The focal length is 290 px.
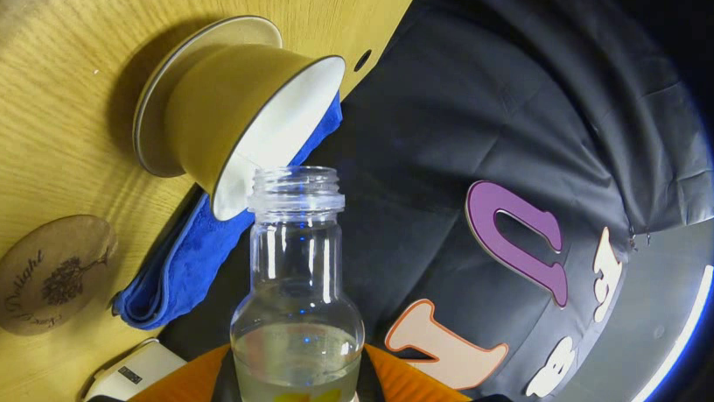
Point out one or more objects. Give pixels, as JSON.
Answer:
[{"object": "teacup", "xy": [256, 127]}, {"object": "saucer", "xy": [156, 122]}, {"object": "water bottle", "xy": [297, 320]}, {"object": "table", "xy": [20, 109]}]

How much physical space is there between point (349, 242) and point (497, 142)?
0.38 m

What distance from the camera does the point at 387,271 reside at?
1.726 ft

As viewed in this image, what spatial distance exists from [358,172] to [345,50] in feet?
0.87

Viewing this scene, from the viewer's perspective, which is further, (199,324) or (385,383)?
(199,324)

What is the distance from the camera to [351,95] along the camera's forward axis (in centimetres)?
52.2

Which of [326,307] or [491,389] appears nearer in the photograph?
[326,307]

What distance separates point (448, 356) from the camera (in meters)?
0.47

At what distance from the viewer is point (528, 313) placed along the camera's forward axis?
0.53 m

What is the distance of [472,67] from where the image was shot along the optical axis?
49.4 cm

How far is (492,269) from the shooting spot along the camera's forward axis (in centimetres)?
53.1

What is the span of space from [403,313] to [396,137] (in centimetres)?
37.7

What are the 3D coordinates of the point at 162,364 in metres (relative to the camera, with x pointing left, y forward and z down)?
(0.265, 0.256, 0.266)

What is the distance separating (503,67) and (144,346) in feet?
2.95

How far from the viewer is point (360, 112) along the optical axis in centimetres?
52.3

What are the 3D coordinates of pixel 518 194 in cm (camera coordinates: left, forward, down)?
(-34.7, 52.2, -2.1)

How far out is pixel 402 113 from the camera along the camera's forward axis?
0.52 metres
